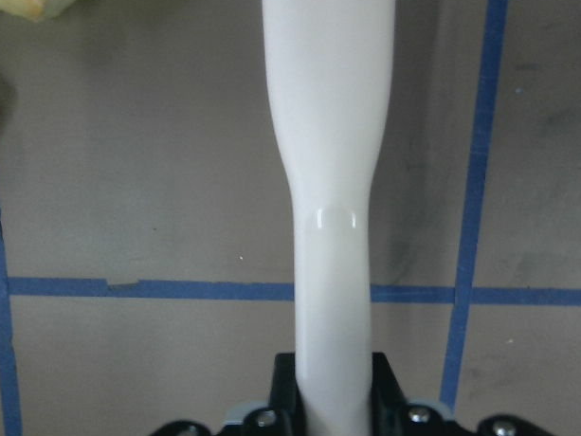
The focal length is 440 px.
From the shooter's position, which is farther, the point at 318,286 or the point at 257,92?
the point at 257,92

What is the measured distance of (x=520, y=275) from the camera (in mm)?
239

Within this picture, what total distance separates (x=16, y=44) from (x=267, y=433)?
0.666 ft

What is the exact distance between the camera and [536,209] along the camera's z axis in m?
0.231

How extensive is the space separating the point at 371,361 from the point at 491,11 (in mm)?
175

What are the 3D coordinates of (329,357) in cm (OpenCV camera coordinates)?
(1.2, 4.3, 13.4)

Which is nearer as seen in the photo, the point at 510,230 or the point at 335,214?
the point at 335,214

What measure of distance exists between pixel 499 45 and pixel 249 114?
127 mm

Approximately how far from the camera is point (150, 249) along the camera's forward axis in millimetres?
227

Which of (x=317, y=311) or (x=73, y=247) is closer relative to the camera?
(x=317, y=311)

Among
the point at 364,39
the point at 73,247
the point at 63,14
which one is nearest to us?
the point at 364,39

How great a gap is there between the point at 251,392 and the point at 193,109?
0.157 m

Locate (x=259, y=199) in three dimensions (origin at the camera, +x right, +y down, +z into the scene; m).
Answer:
(-0.016, -0.009, 0.224)

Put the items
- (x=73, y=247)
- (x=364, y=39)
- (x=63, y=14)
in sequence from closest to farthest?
1. (x=364, y=39)
2. (x=63, y=14)
3. (x=73, y=247)

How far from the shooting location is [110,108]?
0.693 feet

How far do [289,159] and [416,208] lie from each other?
0.358 feet

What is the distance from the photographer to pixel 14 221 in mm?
221

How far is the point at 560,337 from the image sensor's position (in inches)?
9.78

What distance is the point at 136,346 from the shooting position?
0.239 meters

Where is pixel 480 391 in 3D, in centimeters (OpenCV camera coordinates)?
(11.1, 10.2, 25.4)

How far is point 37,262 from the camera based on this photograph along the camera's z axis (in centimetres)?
22.6

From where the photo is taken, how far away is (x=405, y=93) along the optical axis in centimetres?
21.5

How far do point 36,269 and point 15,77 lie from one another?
0.094 m
